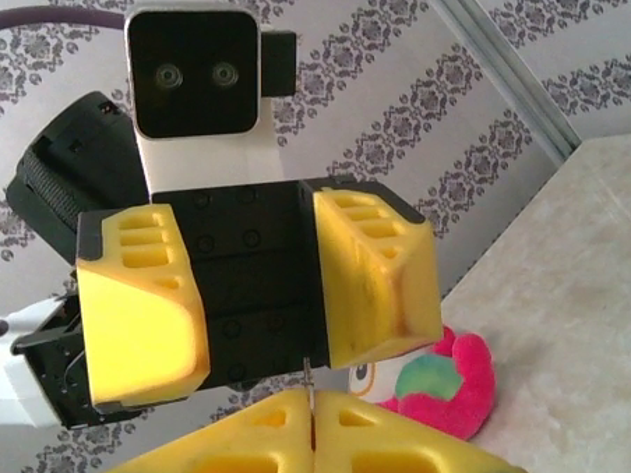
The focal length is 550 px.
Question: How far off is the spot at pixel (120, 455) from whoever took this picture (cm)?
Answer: roughly 72.6 cm

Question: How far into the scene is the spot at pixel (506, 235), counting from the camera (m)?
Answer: roughly 0.782 m

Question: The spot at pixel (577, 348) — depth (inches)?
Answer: roughly 20.8 in

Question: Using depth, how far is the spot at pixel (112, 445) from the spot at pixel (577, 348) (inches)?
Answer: roughly 22.6 in

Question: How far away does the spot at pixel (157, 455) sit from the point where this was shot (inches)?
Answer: roughly 2.8 in

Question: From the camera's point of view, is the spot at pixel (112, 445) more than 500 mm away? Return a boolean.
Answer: true

